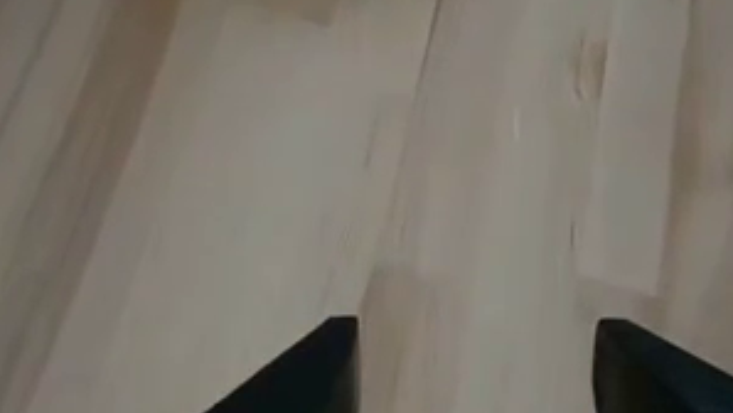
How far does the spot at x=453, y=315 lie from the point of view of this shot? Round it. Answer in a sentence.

The spot at x=453, y=315 is at a depth of 34 cm.

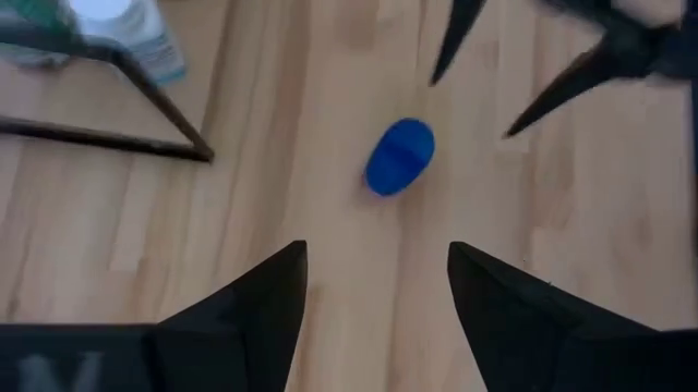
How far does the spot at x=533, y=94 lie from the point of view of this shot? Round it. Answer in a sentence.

The spot at x=533, y=94 is at a depth of 39 cm.

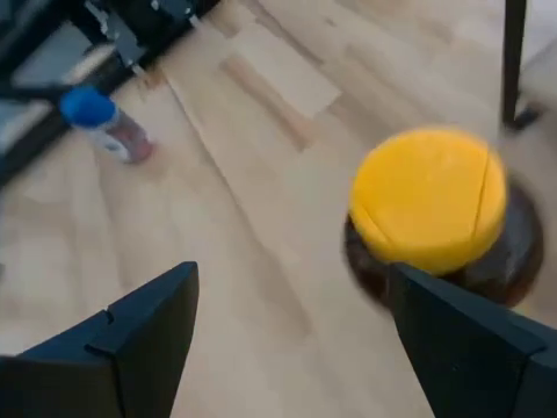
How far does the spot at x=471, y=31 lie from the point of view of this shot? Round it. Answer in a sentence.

The spot at x=471, y=31 is at a depth of 32 cm.

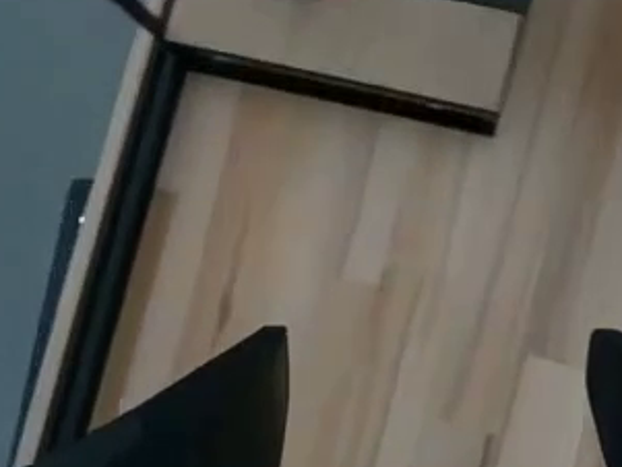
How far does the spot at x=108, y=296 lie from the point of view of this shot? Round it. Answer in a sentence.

The spot at x=108, y=296 is at a depth of 43 cm.

